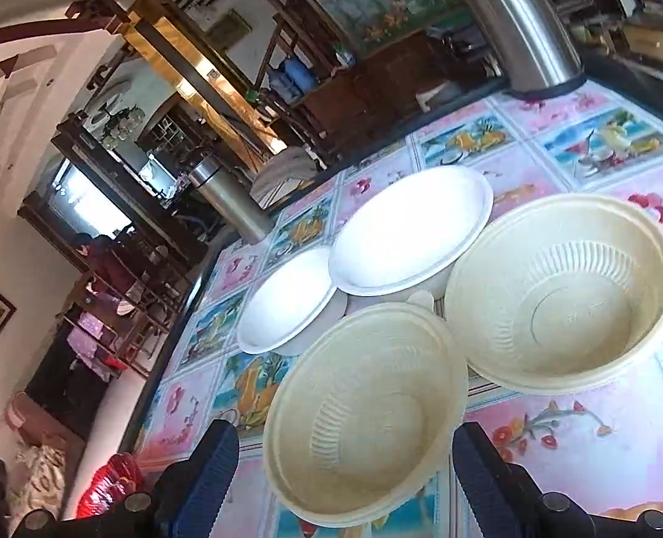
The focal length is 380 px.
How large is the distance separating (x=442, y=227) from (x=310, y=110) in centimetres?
296.8

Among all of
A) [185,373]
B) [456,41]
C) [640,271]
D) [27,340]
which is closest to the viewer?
[640,271]

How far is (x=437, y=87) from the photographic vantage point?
2.270 meters

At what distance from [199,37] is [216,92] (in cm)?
61.3

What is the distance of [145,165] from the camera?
18.108 feet

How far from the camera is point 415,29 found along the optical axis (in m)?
2.667

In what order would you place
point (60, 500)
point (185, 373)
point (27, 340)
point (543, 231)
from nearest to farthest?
point (543, 231)
point (185, 373)
point (60, 500)
point (27, 340)

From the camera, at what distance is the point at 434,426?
8.21 inches

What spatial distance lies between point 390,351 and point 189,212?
523.1cm

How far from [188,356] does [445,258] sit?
44.7 cm

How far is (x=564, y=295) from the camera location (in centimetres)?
22.4

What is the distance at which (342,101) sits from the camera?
2955 millimetres

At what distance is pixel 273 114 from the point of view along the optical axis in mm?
3160

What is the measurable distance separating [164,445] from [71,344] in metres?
3.913

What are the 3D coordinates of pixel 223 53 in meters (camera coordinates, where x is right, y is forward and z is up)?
(-1.020, 3.125, 2.109)

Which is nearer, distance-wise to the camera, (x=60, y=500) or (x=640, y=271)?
(x=640, y=271)

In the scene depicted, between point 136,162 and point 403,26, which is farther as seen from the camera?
point 136,162

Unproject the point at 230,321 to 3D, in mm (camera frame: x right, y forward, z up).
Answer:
(-147, 538, -74)

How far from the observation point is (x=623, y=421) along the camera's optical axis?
0.467 feet

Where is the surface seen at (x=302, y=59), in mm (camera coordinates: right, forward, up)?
(-273, 3098, 1939)

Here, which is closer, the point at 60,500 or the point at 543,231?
the point at 543,231

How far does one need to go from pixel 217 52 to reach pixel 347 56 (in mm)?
1220

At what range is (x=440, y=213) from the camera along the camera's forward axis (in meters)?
0.331
